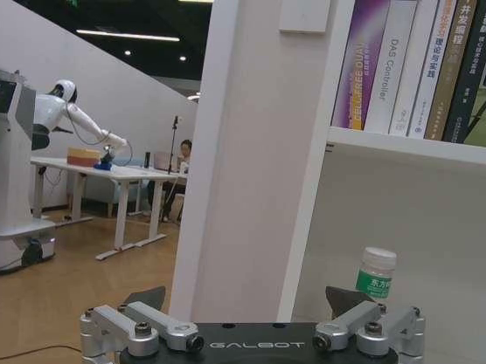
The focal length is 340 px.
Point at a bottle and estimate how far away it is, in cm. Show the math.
Position in the image: (376, 272)
Opposite edges: (359, 269), (392, 277)
Size in pixels = √((392 − 359)² + (277 − 269)²) = 34 px
Actual size ≈ 4.1 cm
Distance = focal length × actual size ÷ size in pixels = 340 × 4.1 ÷ 34 = 41.0 cm
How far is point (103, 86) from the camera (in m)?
4.731
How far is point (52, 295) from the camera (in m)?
2.166
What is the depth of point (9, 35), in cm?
339.2
